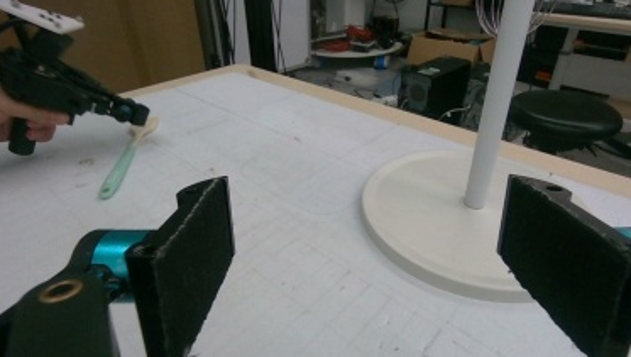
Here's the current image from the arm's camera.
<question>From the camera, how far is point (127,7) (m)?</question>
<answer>1.746 metres</answer>
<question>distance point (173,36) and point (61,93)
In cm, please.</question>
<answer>174.6 centimetres</answer>
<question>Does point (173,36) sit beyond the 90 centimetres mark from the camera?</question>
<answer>yes</answer>
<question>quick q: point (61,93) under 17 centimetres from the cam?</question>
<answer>no</answer>
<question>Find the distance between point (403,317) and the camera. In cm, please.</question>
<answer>24.9 centimetres</answer>
